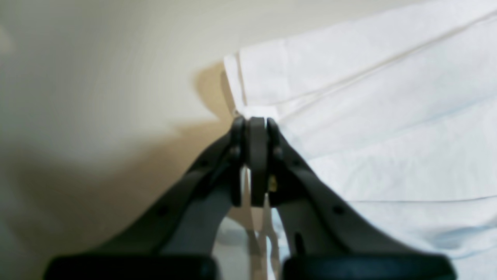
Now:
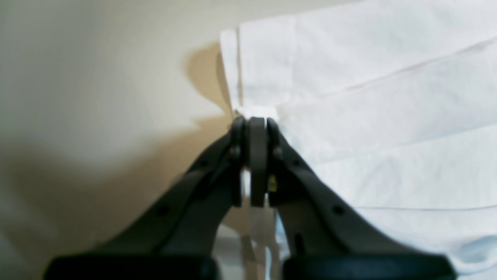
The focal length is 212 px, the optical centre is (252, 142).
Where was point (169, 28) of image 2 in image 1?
[179, 49]
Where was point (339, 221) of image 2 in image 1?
on the gripper
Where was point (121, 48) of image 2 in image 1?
[138, 66]
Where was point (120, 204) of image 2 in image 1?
[136, 200]
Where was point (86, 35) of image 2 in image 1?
[107, 55]
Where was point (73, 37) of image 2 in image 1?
[97, 56]
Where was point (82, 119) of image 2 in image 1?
[103, 126]
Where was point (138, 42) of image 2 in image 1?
[152, 61]
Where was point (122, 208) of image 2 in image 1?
[138, 203]
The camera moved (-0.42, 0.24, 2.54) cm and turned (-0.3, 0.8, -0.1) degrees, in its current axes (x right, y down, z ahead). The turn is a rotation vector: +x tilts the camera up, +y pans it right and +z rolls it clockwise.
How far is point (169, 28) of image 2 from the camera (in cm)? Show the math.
Same point in image 1: (179, 49)
Lens distortion: small
Without the rotation = (179, 49) rotated by (0.3, -0.8, 0.1) degrees = (176, 47)
Shift in y = 47 − 28 = 19 px
Pixels from centre = 47 − 142 = -95 px
Depth = (focal length × move down − pixels from centre × move ahead) / shift = (212 × 0.24 − (-95) × 2.54) / 19 = (50.88 − (-241.3)) / 19 = 292.18 / 19 = 15.4 cm
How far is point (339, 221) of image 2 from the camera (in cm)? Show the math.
Same point in image 1: it moves with the camera, so can't triangulate
Estimated depth ≈ 5.9 cm
